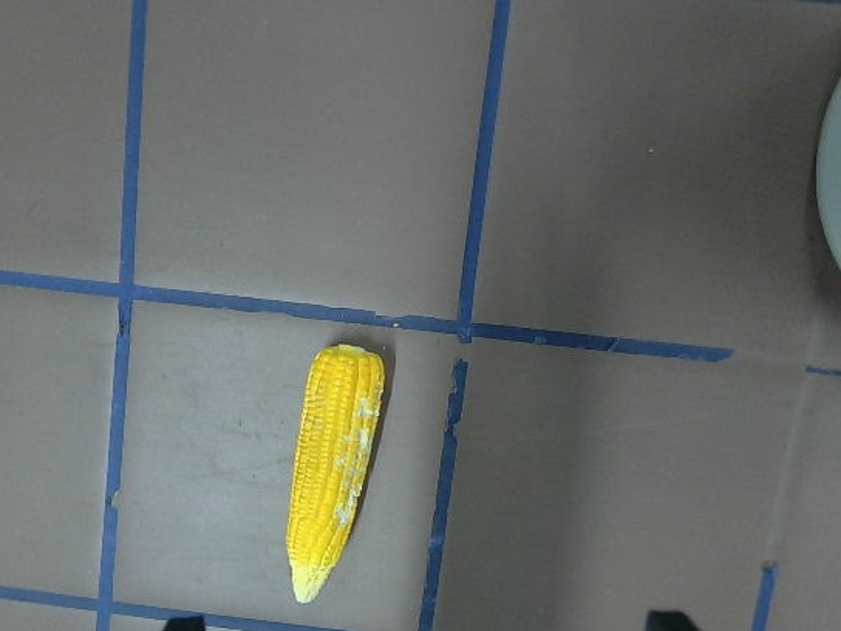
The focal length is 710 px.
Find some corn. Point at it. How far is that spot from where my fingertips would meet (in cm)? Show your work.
Where the fingertips would meet: at (419, 630), depth ≈ 16.0 cm
Corn: at (340, 409), depth ≈ 46.4 cm
Ahead = object depth − fingertip depth = 46.4 − 16.0 = 30.4 cm
Right of the fingertips ≈ -2.9 cm
Down from the fingertips ≈ -3.3 cm
Total distance = √(ahead² + right² + down²) = √(30.4² + (-2.9)² + (-3.3)²) = 30.7 cm
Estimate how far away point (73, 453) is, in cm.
52.1
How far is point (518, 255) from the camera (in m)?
0.49
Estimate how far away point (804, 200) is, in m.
0.47
